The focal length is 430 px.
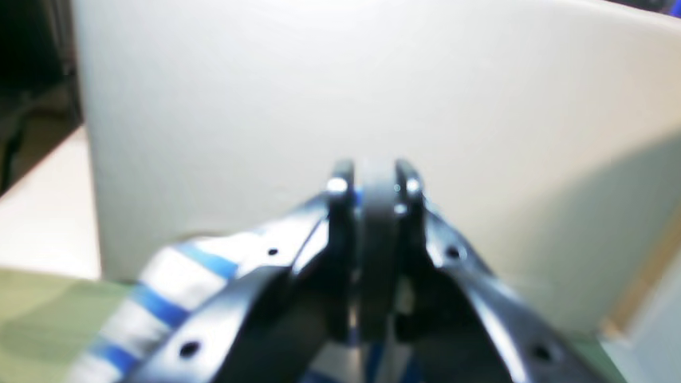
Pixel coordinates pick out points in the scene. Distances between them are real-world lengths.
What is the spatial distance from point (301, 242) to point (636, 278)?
28.25 inches

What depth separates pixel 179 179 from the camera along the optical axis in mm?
519

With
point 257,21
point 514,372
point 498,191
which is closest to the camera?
point 514,372

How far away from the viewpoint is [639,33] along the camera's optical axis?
457mm

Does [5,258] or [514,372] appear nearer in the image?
[514,372]

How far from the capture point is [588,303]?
2.122 feet

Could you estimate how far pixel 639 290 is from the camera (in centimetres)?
63.8

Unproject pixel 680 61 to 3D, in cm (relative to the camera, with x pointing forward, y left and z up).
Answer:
(47.3, -38.4, 14.7)

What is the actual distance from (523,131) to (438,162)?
105 millimetres

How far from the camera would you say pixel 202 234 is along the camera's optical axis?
55.8cm

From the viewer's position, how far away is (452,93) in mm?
481

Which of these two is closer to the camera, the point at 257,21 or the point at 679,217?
the point at 257,21

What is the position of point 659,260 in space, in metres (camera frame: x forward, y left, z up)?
(0.611, -0.474, -0.102)

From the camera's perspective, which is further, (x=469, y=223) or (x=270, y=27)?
(x=469, y=223)

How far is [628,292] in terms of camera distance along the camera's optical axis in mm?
639

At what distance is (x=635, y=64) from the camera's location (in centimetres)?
47.3

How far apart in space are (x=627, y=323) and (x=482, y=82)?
1.639 feet

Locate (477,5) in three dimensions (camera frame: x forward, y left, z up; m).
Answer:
(0.440, -0.139, 0.188)

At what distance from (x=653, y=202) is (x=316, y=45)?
48.9cm

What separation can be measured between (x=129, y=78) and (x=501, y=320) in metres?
0.480

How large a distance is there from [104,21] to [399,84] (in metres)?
0.296

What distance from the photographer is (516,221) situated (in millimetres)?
569

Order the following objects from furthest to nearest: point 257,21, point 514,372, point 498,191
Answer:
point 498,191, point 257,21, point 514,372
